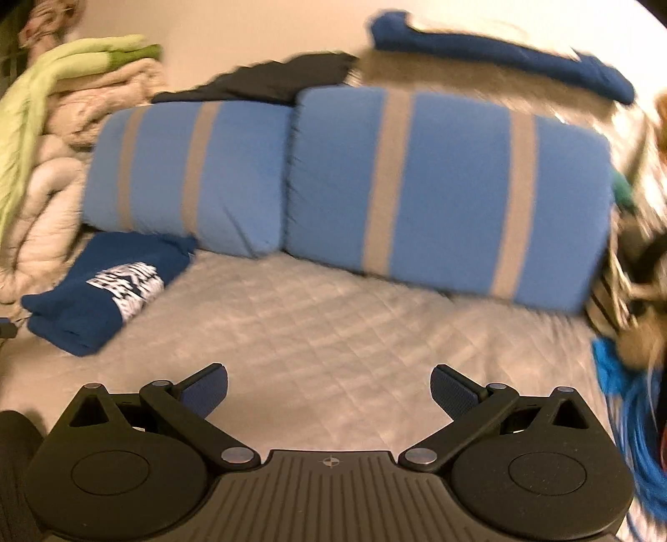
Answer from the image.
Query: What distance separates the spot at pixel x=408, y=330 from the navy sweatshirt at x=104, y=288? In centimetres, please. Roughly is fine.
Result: About 46 cm apart.
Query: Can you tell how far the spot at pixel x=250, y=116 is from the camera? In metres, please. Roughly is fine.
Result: Looks like 0.51 m.
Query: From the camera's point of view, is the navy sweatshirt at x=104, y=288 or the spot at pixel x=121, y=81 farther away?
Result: The spot at pixel x=121, y=81, by depth.
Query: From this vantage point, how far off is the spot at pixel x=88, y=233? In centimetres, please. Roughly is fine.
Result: It's 66 cm away.
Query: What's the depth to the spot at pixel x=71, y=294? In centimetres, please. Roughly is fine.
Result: Maybe 36 cm.
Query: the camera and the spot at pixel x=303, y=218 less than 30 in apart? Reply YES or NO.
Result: YES.
